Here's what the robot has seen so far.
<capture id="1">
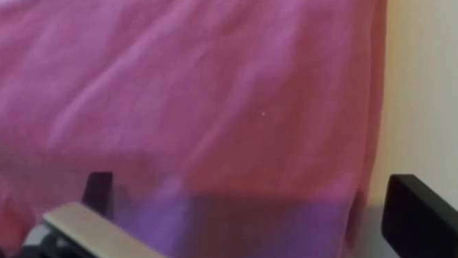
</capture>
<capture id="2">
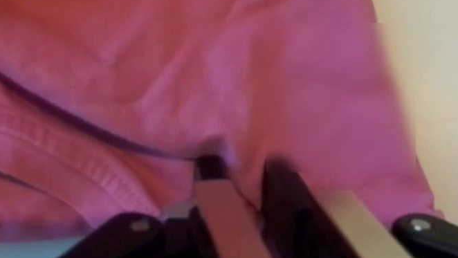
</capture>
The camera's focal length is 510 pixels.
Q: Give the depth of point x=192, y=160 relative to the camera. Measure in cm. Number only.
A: 16
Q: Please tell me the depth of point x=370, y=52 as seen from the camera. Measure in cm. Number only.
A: 17
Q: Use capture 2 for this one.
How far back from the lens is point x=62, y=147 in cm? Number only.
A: 15
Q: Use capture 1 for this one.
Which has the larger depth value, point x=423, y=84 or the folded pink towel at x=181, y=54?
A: point x=423, y=84
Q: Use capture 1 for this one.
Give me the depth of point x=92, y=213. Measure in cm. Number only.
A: 12
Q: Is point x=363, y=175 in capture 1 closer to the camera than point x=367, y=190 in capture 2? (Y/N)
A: N.
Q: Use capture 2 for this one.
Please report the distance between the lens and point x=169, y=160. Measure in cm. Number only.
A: 16
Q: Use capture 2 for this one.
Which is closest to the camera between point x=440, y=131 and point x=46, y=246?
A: point x=46, y=246
